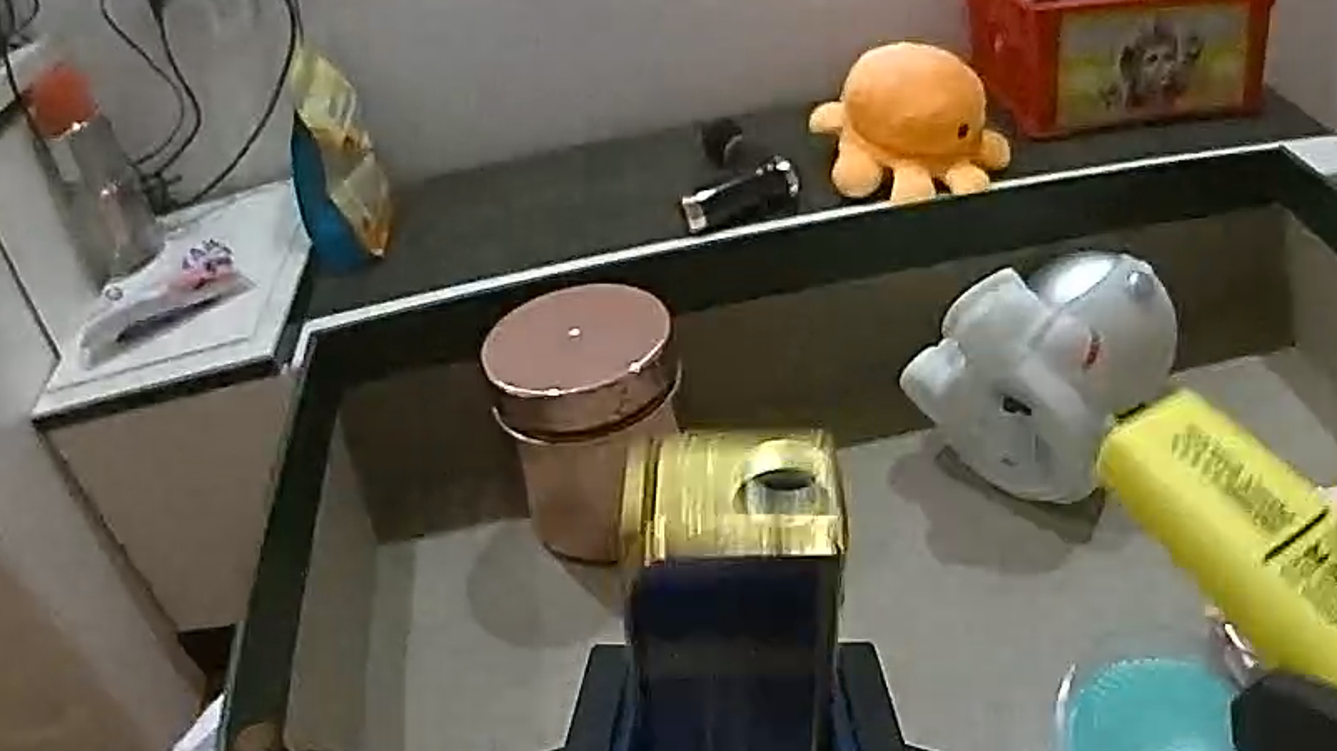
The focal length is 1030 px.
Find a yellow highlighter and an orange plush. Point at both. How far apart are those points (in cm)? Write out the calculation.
Yellow highlighter: pixel (1314, 589), depth ≈ 10.9 cm
Orange plush: pixel (907, 122), depth ≈ 93.9 cm
Gap in the image plane ≈ 31.4 cm
Depth gap = 93.9 − 10.9 = 83.0 cm
Total distance = √(gap in the image plane² + depth gap²) = √(31.4² + 83.0²) = 88.7 cm
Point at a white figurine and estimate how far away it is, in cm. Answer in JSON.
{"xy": [1027, 378], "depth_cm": 21.7}
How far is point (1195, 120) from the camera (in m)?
1.044
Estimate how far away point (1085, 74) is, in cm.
101.3
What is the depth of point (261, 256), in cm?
100.3
